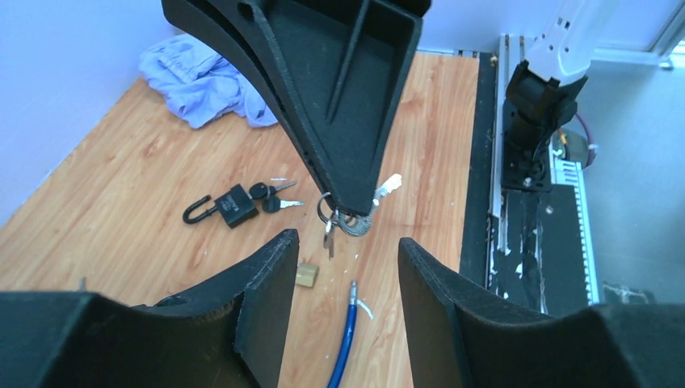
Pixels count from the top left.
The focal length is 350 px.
Operator: Camera's-eye view: which sideways move, left or right, would carry the gripper clear of the black padlock?
Robot: right
Operator: If something struck the black padlock on its right as seen in the photo, would the black padlock move toward the edge or the middle of the frame?
Robot: the edge
